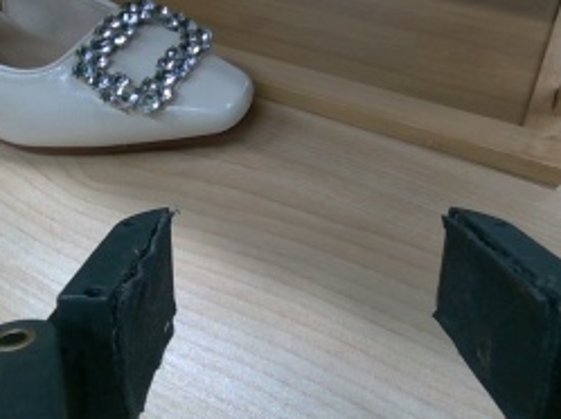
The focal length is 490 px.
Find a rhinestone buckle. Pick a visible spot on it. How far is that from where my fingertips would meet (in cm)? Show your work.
Where the fingertips would meet: at (303, 240), depth: about 11.2 cm
Rhinestone buckle: at (140, 97), depth: about 18.6 cm
Forward = object depth - fingertip depth = 18.6 - 11.2 = 7.4 cm
Right of the fingertips: about -5.6 cm
Down from the fingertips: about -5.0 cm
Straight-line distance = sqrt(forward^2 + right^2 + down^2) = sqrt(7.4^2 + (-5.6)^2 + (-5.0)^2) = 10.5 cm
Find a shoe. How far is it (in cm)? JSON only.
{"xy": [7, 79], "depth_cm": 19.0}
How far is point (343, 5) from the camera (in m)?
0.28
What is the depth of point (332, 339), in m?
0.15
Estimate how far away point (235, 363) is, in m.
0.15
